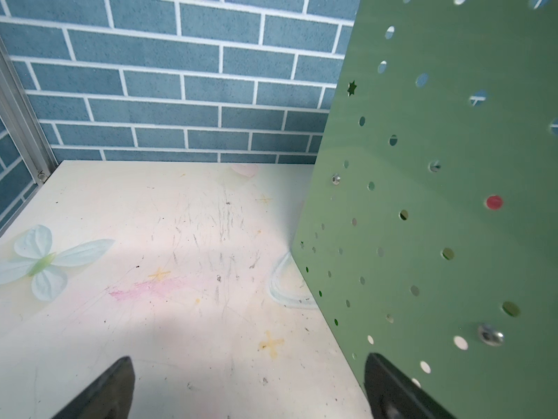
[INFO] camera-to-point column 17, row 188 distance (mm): 332
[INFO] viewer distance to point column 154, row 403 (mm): 156
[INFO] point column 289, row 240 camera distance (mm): 321
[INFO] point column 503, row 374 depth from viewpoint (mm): 112
